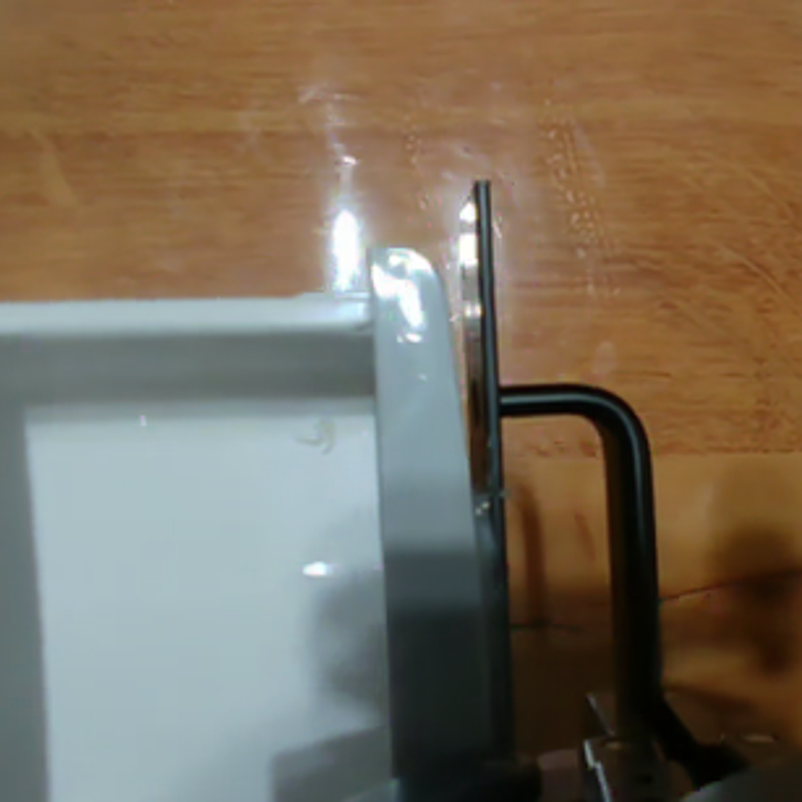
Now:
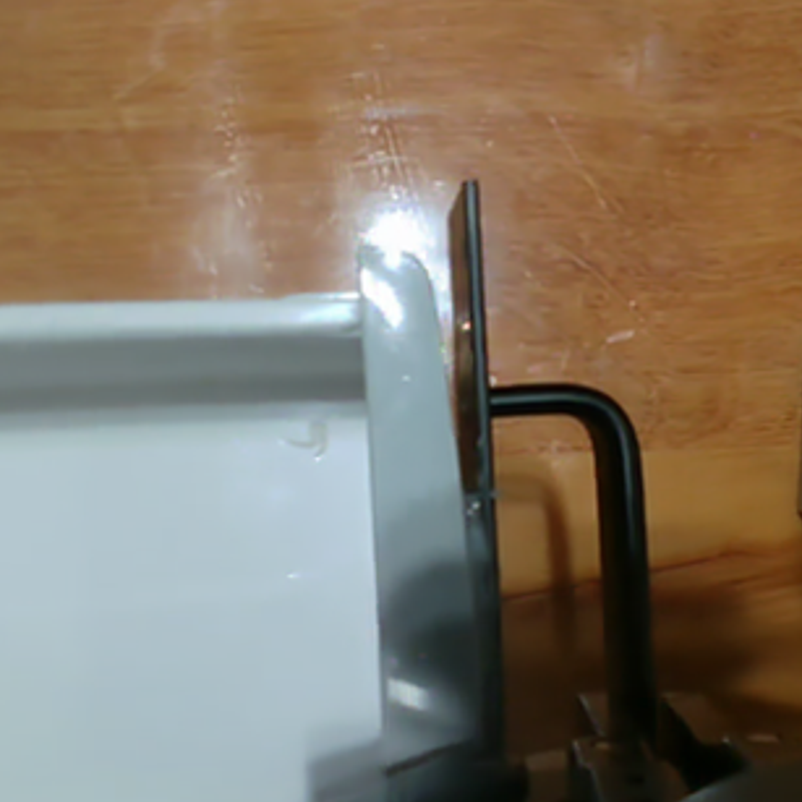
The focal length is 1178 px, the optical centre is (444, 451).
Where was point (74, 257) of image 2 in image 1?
[257, 256]
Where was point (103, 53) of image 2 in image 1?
[288, 55]
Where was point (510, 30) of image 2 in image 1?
[687, 38]
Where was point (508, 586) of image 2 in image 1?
[676, 583]
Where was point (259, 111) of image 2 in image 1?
[441, 114]
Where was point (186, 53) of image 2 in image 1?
[370, 56]
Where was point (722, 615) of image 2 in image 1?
out of view
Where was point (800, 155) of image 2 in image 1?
out of view
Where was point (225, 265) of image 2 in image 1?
hidden
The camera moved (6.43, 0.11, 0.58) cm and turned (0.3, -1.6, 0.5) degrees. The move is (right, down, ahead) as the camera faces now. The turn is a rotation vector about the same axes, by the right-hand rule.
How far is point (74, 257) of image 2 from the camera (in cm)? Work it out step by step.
Same point in image 1: (257, 256)
Lens distortion: small
Without the rotation = (257, 256) rotated by (-0.3, 1.6, -0.5) degrees = (289, 265)
Shift in x = 289 - 74 = 215 px
Pixels from centre = 289 - 444 = -155 px
Depth = (focal length * move right - pixels from centre * move ahead) / shift = (1178 * 6.43 - (-155) * 0.58) / 215 = (7574.54 - (-89.9)) / 215 = 7664.44 / 215 = 35.6 cm
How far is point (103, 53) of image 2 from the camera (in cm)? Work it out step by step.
Same point in image 1: (288, 55)
Lens distortion: small
Without the rotation = (288, 55) rotated by (-0.3, 1.6, -0.5) degrees = (318, 64)
Shift in x = 318 - 103 = 215 px
Pixels from centre = 318 - 444 = -126 px
Depth = (focal length * move right - pixels from centre * move ahead) / shift = (1178 * 6.43 - (-126) * 0.58) / 215 = (7574.54 - (-73.08)) / 215 = 7647.62 / 215 = 35.6 cm
